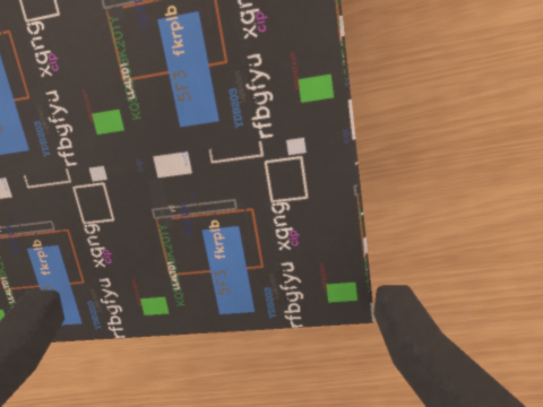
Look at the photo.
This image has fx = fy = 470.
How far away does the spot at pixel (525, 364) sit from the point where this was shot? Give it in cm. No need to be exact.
25 centimeters.
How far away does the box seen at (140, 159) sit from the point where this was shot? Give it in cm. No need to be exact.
13 centimeters.
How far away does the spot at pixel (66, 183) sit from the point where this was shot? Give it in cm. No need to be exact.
14 centimeters.
